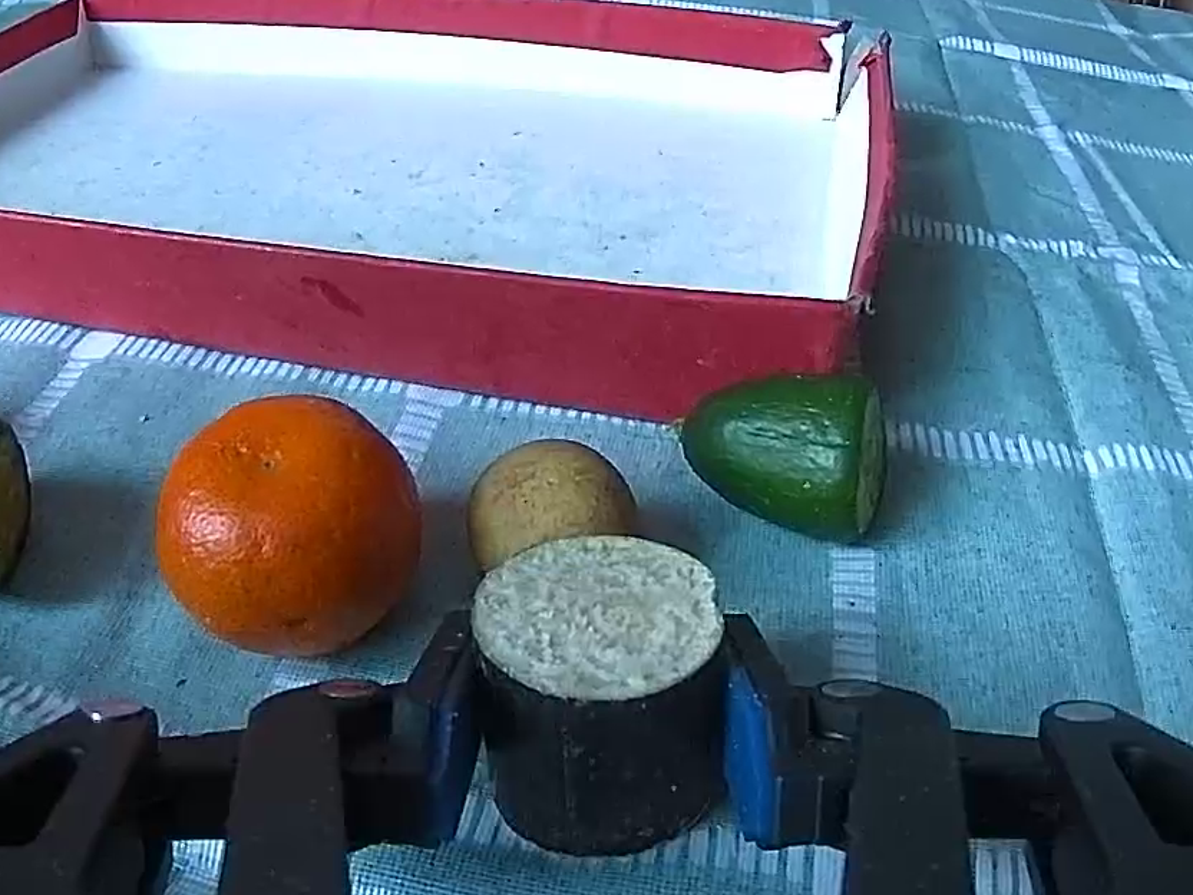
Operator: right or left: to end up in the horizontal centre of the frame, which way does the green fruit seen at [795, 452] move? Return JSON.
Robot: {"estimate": "left"}
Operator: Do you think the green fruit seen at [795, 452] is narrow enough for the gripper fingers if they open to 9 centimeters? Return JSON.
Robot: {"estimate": true}
